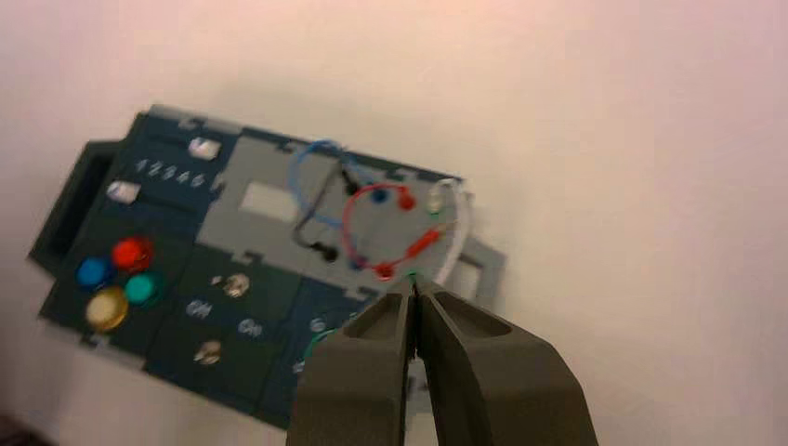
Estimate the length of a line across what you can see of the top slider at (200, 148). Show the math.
Actual span ≈ 2.4 cm
Opposite edges: (188, 145), (217, 152)
Span in pixels = √((217 - 188)² + (152 - 145)²) = 30 px
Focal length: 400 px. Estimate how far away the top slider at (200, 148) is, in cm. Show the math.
Depth = focal length · actual span / span in pixels = 400 · 2.4 / 30 = 32.0 cm
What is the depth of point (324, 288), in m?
0.305
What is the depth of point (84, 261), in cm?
33.3
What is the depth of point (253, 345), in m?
0.301
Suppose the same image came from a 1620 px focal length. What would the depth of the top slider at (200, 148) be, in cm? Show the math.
Depth = focal length · actual span / span in pixels = 1620 · 2.4 / 30 = 129.6 cm
